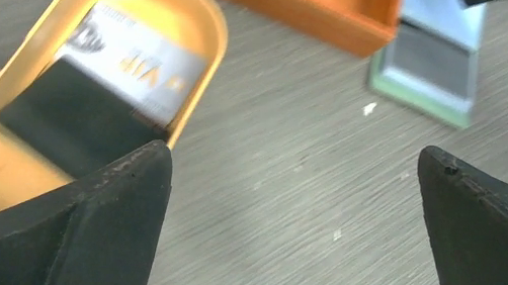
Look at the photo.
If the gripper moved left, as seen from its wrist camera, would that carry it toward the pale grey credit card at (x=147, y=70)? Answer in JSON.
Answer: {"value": "yes"}
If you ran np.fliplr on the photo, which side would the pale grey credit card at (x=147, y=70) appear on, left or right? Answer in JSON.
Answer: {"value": "right"}
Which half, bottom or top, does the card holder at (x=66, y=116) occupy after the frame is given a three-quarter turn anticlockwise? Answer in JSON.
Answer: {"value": "top"}
